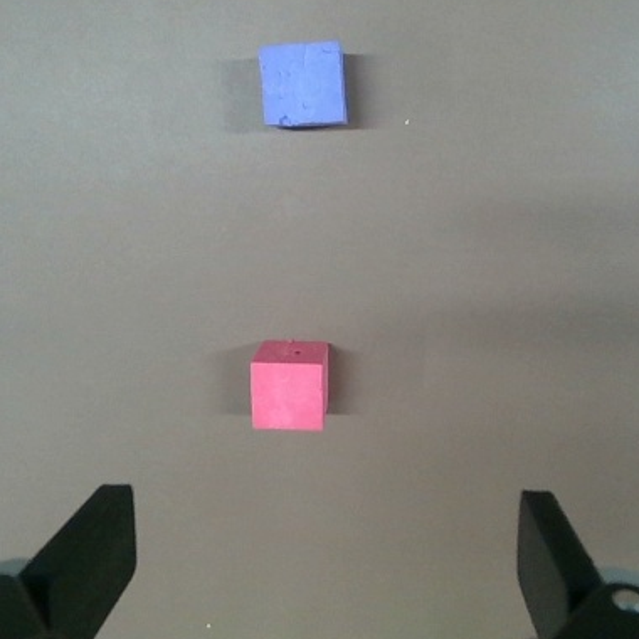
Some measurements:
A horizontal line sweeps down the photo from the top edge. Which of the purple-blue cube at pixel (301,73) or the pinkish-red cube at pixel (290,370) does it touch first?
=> the purple-blue cube
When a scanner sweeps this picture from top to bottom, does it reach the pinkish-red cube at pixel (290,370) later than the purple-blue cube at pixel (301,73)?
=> yes
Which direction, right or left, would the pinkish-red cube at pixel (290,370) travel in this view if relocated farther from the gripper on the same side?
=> left
